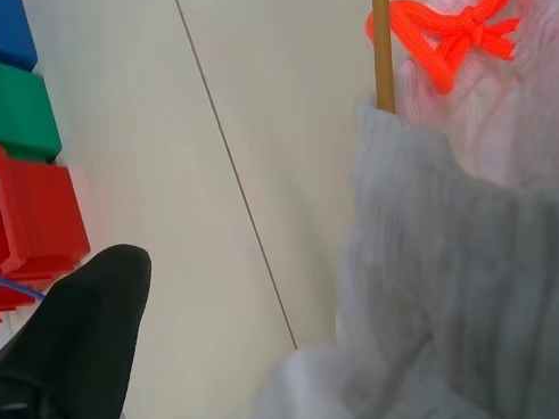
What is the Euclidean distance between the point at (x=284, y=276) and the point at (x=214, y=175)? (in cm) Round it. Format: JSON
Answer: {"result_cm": 9}
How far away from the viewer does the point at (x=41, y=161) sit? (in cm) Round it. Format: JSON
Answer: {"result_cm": 48}
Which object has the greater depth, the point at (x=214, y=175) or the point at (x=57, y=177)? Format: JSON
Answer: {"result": "point at (x=57, y=177)"}
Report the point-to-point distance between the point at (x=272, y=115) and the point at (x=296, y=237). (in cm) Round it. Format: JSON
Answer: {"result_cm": 9}
